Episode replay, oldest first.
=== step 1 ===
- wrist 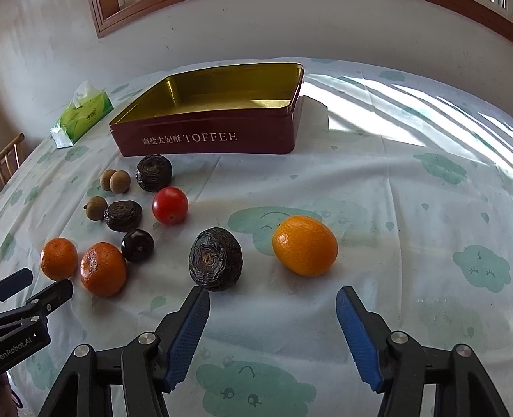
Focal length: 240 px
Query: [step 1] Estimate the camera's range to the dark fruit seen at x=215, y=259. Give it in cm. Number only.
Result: 14.2
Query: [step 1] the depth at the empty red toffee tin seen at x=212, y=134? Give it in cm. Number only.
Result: 23.7
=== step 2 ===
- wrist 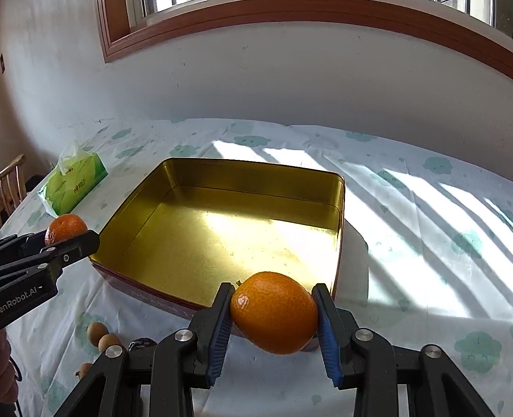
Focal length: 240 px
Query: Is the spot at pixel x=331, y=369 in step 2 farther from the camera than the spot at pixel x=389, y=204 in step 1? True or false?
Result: false
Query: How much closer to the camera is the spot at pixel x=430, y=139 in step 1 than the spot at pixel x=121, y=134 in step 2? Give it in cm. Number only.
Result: 32.2
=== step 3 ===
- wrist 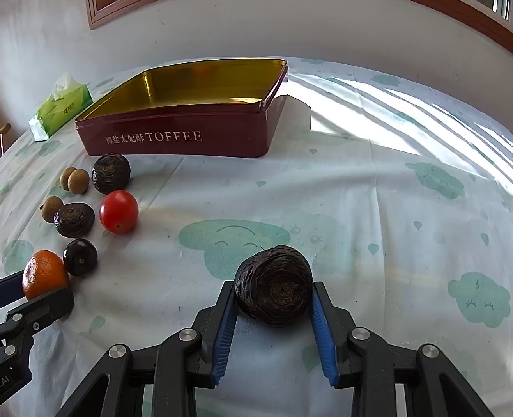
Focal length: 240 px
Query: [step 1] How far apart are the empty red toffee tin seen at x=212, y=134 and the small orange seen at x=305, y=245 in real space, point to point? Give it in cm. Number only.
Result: 16.0
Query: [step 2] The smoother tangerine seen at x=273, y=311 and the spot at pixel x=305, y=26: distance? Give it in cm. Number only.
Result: 56.2
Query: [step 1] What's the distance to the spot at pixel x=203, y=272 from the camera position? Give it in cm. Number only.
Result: 14.2
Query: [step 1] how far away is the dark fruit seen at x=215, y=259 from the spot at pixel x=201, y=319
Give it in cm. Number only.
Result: 5.4
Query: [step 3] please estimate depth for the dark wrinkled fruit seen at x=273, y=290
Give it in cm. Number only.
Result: 10.2
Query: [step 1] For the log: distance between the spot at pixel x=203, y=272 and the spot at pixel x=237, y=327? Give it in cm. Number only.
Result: 4.0
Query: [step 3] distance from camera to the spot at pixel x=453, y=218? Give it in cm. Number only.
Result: 15.2
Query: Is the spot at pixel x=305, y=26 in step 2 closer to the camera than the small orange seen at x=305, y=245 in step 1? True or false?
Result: false
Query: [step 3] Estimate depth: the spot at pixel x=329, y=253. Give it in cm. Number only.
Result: 14.0
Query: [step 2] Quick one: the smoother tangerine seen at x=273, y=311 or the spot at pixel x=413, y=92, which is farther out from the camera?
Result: spot at pixel x=413, y=92
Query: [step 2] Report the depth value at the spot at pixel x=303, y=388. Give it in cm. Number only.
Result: 14.2
